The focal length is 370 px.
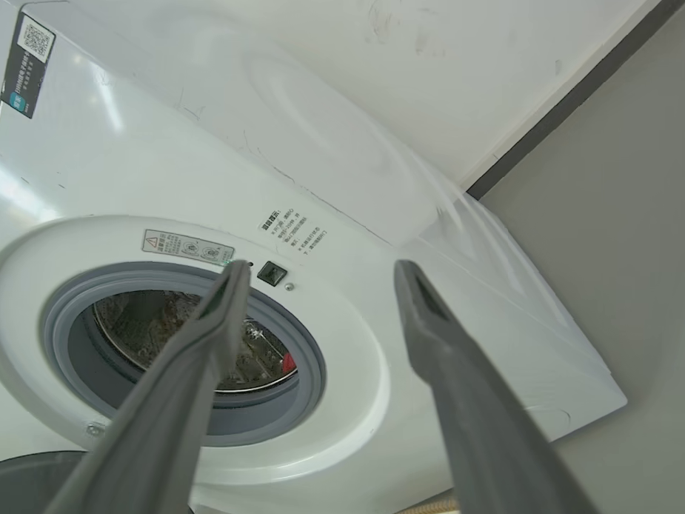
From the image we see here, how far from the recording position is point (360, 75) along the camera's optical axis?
78.2 cm

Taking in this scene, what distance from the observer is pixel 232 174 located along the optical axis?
0.27 m

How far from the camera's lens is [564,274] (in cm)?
64.9

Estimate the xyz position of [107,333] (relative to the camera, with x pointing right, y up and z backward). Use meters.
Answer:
(-0.348, -0.114, -0.508)

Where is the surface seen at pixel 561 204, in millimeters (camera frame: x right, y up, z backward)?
(427, 102, -728)

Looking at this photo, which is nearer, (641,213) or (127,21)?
(127,21)

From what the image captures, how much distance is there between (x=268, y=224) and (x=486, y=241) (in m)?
0.40

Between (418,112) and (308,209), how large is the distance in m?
0.65

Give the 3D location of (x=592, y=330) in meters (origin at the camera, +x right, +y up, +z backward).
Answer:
(0.376, -0.111, -0.564)

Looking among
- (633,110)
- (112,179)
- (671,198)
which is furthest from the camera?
(633,110)

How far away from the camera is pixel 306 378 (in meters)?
0.43

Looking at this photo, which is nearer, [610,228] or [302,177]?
[302,177]

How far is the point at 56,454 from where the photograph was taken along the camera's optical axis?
46.7 centimetres

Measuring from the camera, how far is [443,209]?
55.4 centimetres

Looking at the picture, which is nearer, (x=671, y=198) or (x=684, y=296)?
(x=684, y=296)

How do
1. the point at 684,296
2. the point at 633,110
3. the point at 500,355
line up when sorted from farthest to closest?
the point at 633,110 → the point at 684,296 → the point at 500,355

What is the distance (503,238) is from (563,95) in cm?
35.2

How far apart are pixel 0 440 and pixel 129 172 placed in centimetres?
56.4

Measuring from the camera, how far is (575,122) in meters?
0.80

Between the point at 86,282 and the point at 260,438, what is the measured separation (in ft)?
1.08

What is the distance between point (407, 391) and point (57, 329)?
40.8cm

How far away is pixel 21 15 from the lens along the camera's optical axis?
7.90 inches

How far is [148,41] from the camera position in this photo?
0.28m
